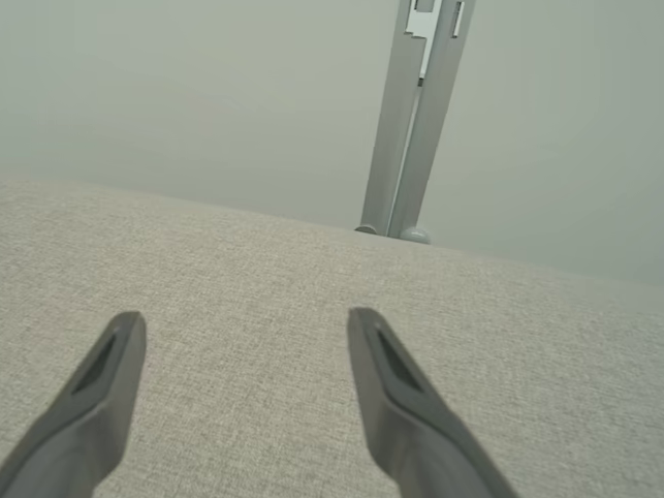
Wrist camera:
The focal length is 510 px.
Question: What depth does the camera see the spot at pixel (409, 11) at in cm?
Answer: 55.5 cm

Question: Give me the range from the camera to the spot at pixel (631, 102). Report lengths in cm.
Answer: 56.3 cm

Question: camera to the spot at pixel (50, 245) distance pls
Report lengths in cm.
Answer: 29.0 cm

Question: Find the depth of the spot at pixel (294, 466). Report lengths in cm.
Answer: 18.4 cm

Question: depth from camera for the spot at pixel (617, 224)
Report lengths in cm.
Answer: 62.0 cm

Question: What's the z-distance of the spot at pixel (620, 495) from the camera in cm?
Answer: 19.9 cm

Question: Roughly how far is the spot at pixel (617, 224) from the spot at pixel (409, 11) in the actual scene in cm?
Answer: 32.1 cm

